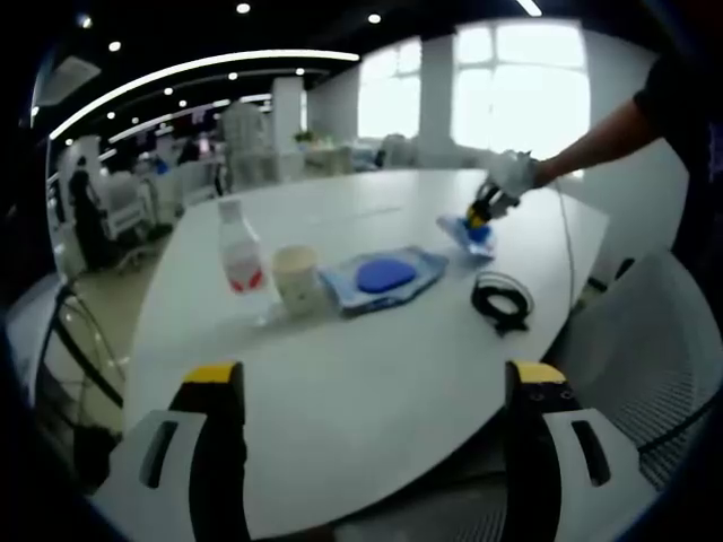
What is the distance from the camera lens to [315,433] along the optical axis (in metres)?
0.18

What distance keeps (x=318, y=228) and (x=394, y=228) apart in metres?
0.20

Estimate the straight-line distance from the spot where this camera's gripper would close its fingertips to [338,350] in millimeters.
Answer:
169

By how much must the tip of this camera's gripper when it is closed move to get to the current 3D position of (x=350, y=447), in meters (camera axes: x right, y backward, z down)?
(-0.017, -0.050, 0.118)

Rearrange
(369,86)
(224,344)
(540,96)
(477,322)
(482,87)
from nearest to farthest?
(224,344) → (477,322) → (540,96) → (482,87) → (369,86)

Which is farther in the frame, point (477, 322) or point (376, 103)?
point (376, 103)

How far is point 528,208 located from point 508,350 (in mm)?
891

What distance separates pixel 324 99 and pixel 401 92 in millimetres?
2738

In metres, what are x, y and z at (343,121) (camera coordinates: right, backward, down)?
(-0.607, -4.608, -3.187)

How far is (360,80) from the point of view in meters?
3.78

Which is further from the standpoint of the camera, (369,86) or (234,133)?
(369,86)

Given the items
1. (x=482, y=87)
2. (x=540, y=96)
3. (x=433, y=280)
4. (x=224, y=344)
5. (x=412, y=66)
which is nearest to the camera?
(x=224, y=344)

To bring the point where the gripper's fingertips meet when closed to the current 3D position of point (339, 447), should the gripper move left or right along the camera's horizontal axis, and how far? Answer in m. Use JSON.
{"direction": "left", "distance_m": 0.027}

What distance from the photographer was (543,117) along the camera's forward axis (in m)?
1.63

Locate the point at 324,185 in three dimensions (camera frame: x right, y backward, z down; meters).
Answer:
(-0.209, -1.021, -0.357)

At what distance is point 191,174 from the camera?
1.83 metres

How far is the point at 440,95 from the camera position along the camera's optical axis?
2.54 metres

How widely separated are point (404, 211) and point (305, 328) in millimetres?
524

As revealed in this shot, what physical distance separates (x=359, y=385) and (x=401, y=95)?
4.20m

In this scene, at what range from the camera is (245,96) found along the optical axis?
13.750 feet

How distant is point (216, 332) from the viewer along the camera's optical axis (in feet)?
0.93

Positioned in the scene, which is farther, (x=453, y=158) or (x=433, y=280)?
(x=453, y=158)

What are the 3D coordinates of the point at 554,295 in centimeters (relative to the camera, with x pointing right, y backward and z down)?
(35.7, -36.7, 5.8)

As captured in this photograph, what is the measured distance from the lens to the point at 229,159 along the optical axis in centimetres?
173.2

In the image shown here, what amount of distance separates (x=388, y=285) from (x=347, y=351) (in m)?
0.14

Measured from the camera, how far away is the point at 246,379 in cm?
22.8

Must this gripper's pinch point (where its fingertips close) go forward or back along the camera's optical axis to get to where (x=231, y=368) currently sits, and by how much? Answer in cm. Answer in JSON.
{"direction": "back", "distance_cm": 4.2}
